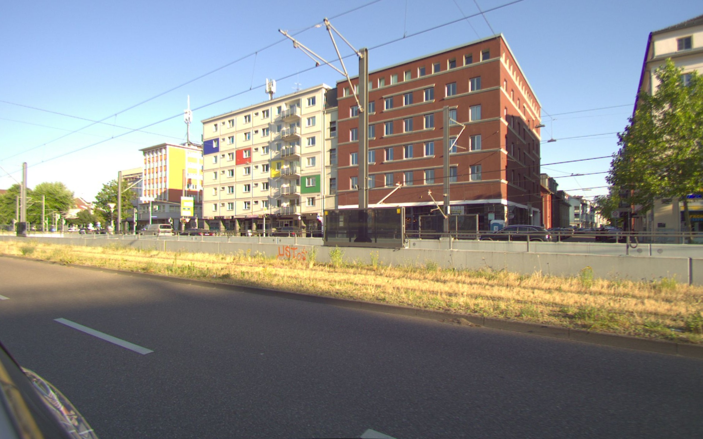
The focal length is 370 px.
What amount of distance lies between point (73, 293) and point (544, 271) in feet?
35.7

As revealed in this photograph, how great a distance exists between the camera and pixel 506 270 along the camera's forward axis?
8.91 m

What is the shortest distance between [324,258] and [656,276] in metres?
8.83

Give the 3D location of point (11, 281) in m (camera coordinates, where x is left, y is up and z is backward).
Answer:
(9.36, -1.71, -10.24)

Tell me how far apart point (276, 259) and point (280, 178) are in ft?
140

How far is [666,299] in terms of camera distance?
647 cm

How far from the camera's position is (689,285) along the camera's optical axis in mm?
6866

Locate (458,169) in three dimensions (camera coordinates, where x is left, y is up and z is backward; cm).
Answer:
(-1214, 517, -3952)

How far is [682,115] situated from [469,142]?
18727 mm

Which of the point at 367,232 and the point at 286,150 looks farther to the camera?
the point at 286,150

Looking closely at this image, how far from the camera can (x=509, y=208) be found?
36991 mm

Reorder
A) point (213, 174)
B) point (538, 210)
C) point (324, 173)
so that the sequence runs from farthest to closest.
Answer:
point (213, 174)
point (538, 210)
point (324, 173)

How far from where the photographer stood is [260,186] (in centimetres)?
5811

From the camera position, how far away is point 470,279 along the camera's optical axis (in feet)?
28.5

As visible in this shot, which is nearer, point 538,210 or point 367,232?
point 367,232

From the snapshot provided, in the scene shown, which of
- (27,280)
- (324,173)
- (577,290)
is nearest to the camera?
(577,290)

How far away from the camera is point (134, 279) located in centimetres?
1010

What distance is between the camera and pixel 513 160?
42534 millimetres

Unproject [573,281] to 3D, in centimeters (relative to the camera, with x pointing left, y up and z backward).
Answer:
(-491, -132, -787)

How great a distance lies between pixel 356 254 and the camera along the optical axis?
11.9 meters

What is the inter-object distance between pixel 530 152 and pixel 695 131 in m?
28.7

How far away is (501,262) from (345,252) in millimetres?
4871

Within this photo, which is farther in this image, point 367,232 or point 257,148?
point 257,148
